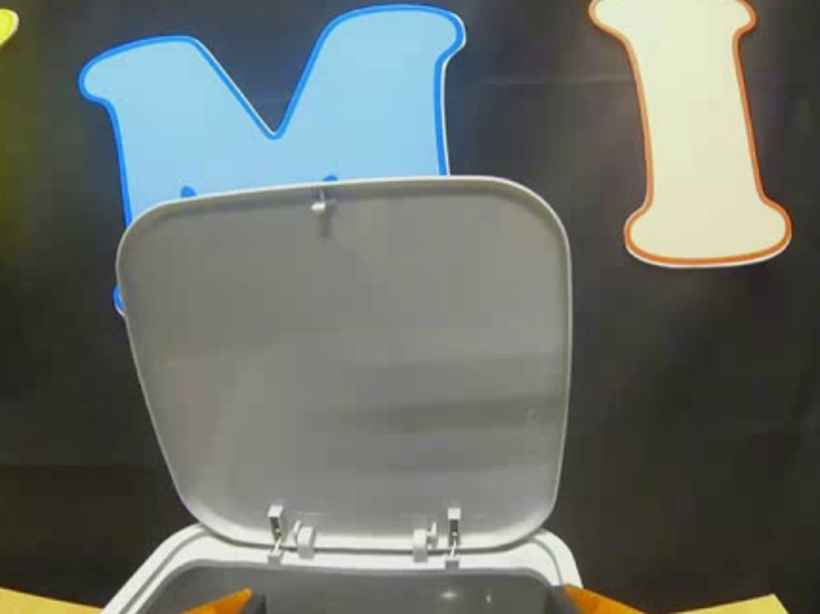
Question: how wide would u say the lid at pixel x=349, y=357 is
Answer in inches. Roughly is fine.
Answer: 8 inches

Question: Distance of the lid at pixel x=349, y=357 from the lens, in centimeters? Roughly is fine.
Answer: Approximately 26 centimeters.

